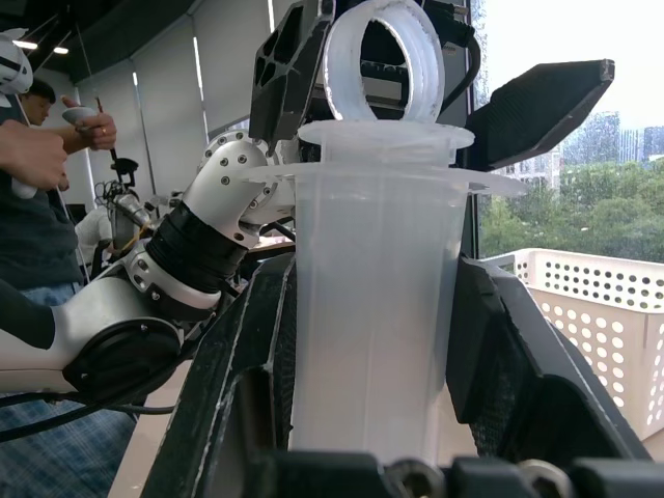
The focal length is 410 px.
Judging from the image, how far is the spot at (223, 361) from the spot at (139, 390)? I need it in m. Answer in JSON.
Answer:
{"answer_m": 0.252}
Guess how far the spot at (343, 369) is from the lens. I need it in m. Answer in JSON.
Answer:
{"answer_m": 0.087}
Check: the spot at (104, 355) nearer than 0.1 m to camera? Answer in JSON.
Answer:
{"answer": false}
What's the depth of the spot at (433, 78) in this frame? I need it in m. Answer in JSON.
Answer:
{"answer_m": 0.090}
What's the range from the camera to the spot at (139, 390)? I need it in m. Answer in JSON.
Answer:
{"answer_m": 0.274}
